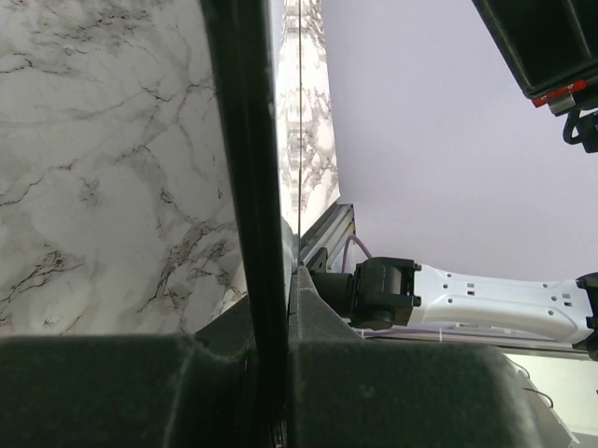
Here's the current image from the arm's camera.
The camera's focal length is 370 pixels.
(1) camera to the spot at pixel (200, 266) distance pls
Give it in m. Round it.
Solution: Somewhere near 0.30 m.
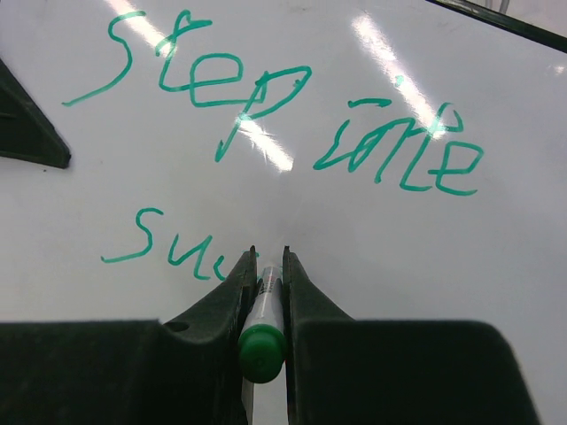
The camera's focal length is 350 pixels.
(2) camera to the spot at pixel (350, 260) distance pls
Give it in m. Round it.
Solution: Somewhere near 0.20 m.
